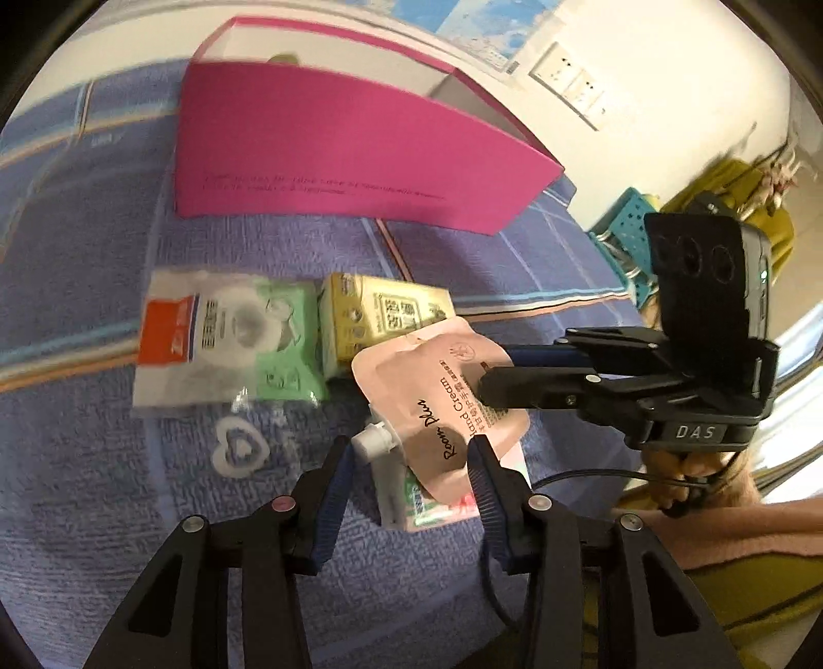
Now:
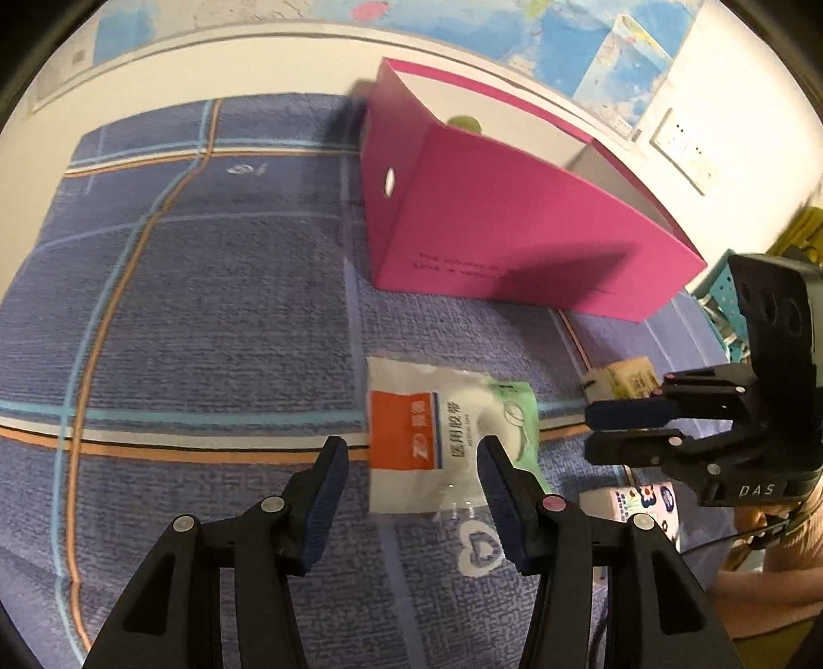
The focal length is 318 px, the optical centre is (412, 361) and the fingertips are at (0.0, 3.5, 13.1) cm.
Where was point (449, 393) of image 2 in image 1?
[212, 293]
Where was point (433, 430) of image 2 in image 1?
[189, 327]
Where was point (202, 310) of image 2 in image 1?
[46, 256]
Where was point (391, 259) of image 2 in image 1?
[184, 184]
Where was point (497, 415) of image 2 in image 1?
[257, 309]
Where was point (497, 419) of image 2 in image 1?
[257, 313]
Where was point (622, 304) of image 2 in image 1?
[470, 215]
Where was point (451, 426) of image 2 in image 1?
[206, 322]
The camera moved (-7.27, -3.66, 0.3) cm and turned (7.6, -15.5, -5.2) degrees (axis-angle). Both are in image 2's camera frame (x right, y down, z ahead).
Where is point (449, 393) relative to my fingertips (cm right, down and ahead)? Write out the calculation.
Same point in image 1: (212, 293)
Lens distortion: too large to triangulate
Depth ≈ 15.1 cm
Right of the camera = (x − centre x) × depth / focal length = (449 − 412) × 15.1 / 318 = 1.8 cm
Down from the camera = (y − centre y) × depth / focal length = (393 − 361) × 15.1 / 318 = 1.5 cm
Offset = (right, down, depth) − fingertips = (1.8, 1.5, 15.1) − (0.0, 3.5, 13.1) = (1.8, -2.0, 2.0) cm
If I closed now, would that point be between the fingertips? no
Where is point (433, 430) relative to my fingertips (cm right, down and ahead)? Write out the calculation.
Same point in image 1: (189, 327)
Lens distortion: too large to triangulate
Depth ≈ 13.9 cm
Right of the camera = (x − centre x) × depth / focal length = (433 − 412) × 13.9 / 318 = 0.9 cm
Down from the camera = (y − centre y) × depth / focal length = (430 − 361) × 13.9 / 318 = 3.0 cm
Offset = (right, down, depth) − fingertips = (0.9, 3.0, 13.9) − (0.0, 3.5, 13.1) = (0.9, -0.5, 0.8) cm
If I closed now, would that point be between the fingertips? maybe
